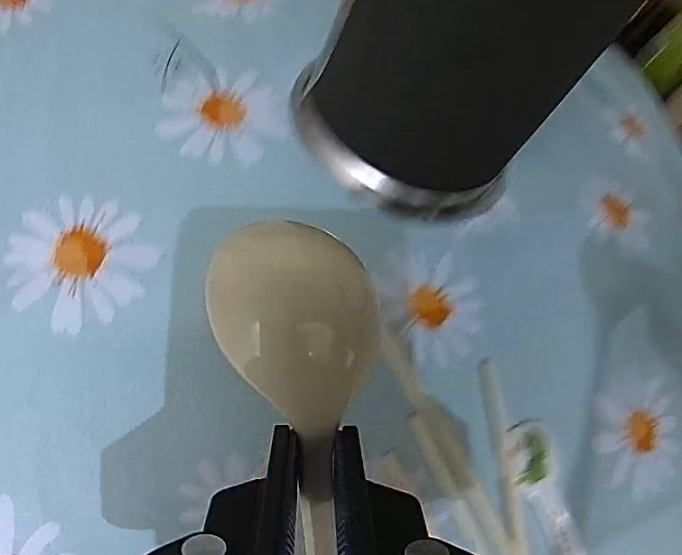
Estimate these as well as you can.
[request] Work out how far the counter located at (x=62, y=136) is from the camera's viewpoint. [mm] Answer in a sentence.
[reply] In this image, the depth of the counter located at (x=62, y=136) is roughly 226 millimetres.
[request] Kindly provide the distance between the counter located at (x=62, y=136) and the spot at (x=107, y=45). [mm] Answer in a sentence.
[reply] The distance separating the counter located at (x=62, y=136) and the spot at (x=107, y=45) is roughly 65 millimetres.
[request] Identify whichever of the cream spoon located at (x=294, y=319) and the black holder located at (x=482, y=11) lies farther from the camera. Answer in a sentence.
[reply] Measured from the camera, the farther of the cream spoon located at (x=294, y=319) and the black holder located at (x=482, y=11) is the black holder.
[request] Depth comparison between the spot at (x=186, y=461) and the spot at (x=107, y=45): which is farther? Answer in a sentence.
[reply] When the spot at (x=186, y=461) and the spot at (x=107, y=45) are compared by camera distance, the farther is the spot at (x=107, y=45).
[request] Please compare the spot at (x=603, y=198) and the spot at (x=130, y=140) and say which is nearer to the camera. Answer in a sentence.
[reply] Between the spot at (x=130, y=140) and the spot at (x=603, y=198), the nearer to the camera turns out to be the spot at (x=130, y=140).
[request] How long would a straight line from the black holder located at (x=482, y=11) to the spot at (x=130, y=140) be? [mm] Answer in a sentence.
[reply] The black holder located at (x=482, y=11) and the spot at (x=130, y=140) sit about 160 millimetres from each other.
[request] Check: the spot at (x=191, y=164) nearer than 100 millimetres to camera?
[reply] nope
